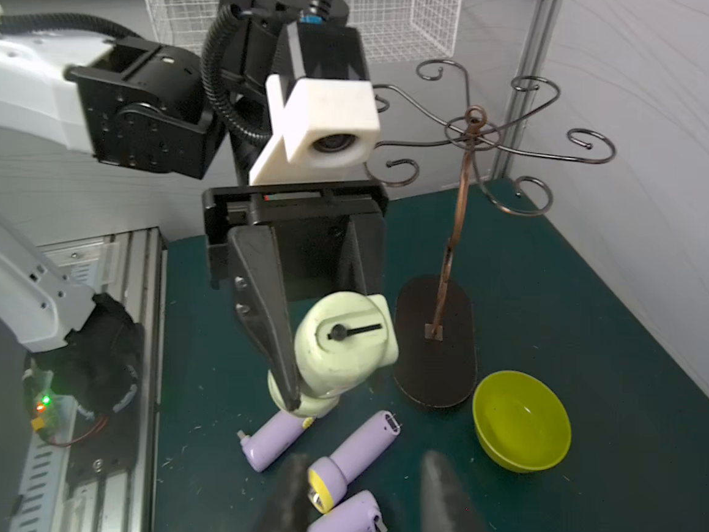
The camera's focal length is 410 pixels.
I need to line up with the plug @ (345, 332). How far sideways?
Answer: left by 0.6 centimeters
Ignoring left-right and up-down, how far ahead of the fingers along the gripper's pointing direction is the plug @ (345, 332)?
[1] 4.1 centimeters
[2] 7.0 centimeters
[3] 12.0 centimeters
Answer: [2] 7.0 centimeters
